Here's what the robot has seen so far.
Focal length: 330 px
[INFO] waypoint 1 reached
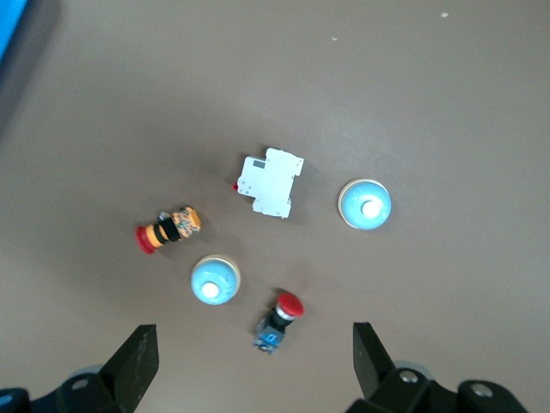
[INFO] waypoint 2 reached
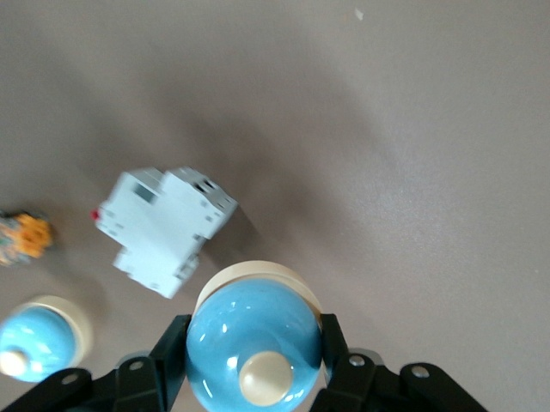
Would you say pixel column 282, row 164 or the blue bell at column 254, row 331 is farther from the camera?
pixel column 282, row 164
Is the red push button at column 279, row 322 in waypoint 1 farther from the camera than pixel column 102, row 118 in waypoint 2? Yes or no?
Yes
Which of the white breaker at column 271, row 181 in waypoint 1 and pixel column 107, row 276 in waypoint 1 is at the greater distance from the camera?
pixel column 107, row 276 in waypoint 1
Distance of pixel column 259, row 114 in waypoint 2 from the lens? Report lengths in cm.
22
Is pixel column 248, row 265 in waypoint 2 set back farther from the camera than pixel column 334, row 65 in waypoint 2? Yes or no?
No
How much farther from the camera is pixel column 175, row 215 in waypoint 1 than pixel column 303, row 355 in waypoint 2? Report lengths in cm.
28
